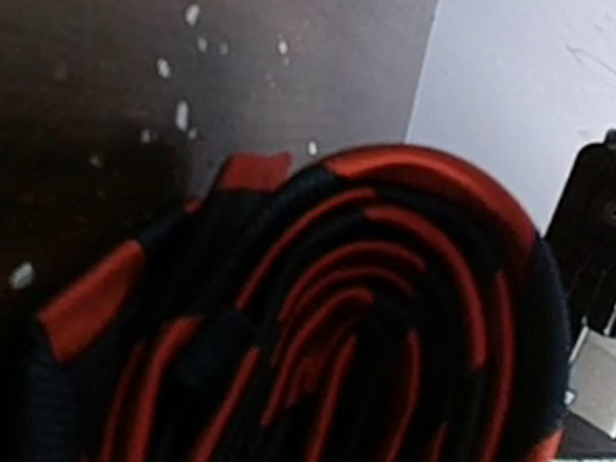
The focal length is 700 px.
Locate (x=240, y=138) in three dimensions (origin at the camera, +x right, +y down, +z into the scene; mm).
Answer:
(-13, -18, 134)

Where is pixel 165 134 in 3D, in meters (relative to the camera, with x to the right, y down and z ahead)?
(-0.020, -0.014, 0.098)

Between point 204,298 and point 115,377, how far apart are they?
0.014 m

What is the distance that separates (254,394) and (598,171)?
13.8 cm

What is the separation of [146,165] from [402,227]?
1.42 inches

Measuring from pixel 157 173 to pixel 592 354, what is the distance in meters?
0.152

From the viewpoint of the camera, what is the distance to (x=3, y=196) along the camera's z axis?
0.208 feet

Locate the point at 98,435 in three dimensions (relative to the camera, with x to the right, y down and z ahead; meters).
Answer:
(-0.024, 0.024, 0.077)

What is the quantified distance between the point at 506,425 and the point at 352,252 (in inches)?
1.18

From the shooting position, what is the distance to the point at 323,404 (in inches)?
3.70

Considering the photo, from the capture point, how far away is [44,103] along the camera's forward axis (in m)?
0.066

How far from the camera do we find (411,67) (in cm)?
45.5

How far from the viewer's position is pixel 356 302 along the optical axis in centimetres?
9.4

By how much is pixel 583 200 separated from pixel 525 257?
11.7 centimetres

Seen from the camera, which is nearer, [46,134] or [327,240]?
[46,134]

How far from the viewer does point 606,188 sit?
18.5 cm

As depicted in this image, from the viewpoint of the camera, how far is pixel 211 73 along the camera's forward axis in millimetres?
109

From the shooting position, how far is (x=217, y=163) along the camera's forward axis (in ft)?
0.408

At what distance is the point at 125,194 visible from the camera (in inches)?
3.57
